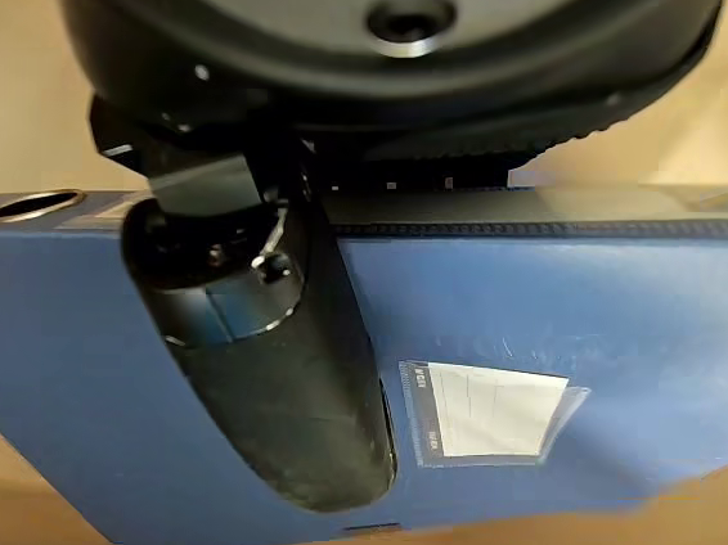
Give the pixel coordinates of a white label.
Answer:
[493,409]

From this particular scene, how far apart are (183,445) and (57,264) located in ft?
0.228

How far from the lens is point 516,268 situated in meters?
0.081

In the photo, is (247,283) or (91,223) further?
(91,223)

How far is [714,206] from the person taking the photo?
8.4 cm

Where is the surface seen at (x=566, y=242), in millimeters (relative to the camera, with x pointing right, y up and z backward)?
(41, 6, -78)

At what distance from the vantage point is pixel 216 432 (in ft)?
0.397

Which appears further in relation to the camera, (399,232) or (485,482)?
(485,482)

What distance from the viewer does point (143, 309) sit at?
0.316 ft

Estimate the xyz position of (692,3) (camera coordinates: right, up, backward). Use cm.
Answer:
(4.0, 3.3, -4.8)

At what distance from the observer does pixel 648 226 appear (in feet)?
0.259

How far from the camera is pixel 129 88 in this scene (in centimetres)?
5.3

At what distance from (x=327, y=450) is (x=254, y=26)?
0.234ft

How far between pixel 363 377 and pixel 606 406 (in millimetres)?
78

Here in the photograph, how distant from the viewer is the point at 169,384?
0.111 meters

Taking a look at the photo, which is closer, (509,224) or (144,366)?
(509,224)

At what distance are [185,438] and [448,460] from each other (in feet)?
0.285

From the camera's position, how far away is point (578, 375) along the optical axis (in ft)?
0.331
